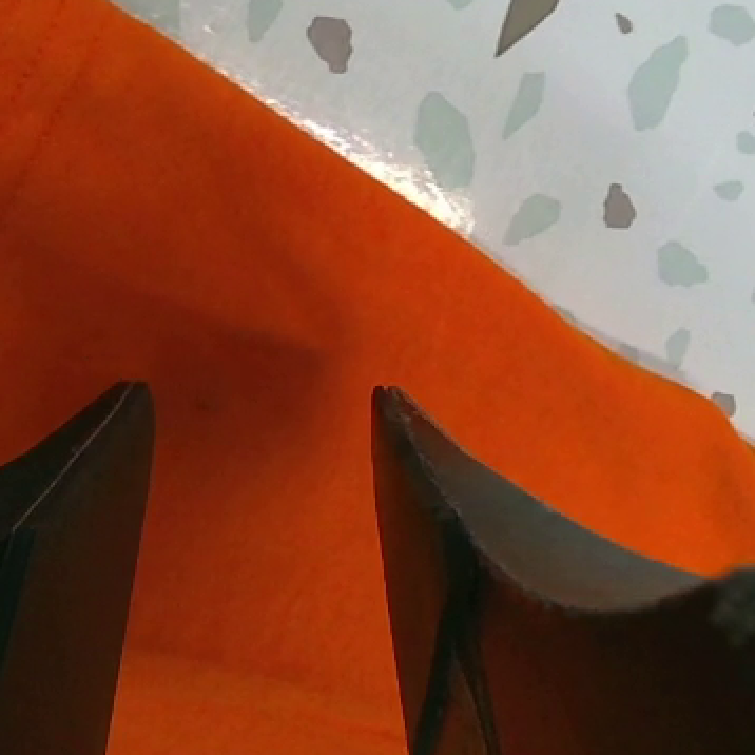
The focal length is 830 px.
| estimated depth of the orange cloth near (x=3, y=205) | 0.134 m |
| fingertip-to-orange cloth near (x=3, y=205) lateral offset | left by 0.041 m |
